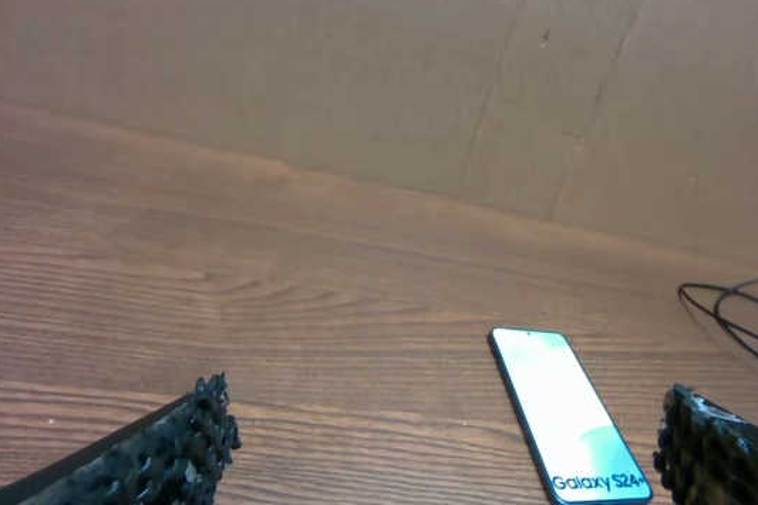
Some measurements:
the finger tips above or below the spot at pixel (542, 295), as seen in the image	below
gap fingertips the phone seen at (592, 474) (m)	0.252
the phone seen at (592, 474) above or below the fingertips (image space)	below
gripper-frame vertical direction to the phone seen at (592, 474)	down
